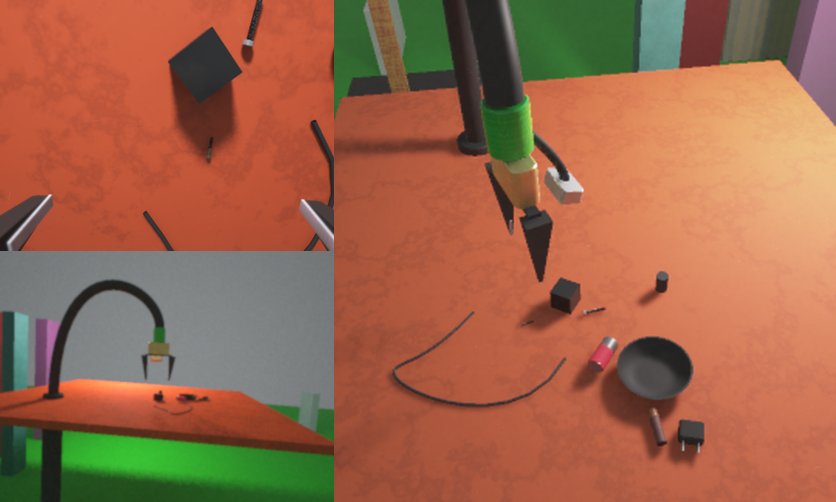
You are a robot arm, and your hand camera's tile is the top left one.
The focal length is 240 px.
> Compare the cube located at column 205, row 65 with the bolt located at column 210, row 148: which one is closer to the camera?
The cube.
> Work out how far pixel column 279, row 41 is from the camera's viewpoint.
Roughly 19.3 centimeters.
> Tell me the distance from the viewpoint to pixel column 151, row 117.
Roughly 21.4 centimeters.
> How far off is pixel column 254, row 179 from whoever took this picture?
Roughly 23.0 centimeters.
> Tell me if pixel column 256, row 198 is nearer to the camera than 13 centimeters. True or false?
False.
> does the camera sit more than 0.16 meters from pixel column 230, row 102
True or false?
True.
